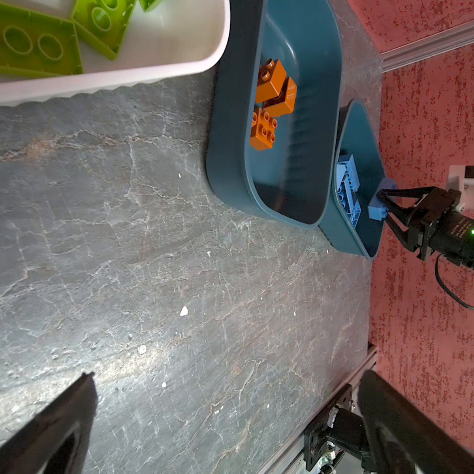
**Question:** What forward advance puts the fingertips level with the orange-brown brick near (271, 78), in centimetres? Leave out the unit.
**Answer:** 26.0

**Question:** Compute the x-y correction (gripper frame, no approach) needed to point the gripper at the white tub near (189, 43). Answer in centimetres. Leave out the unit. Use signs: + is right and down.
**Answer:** [-2.6, -11.9]

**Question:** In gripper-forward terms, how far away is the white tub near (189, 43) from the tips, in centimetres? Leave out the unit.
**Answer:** 18.6

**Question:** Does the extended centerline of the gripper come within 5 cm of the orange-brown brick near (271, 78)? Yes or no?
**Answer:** no

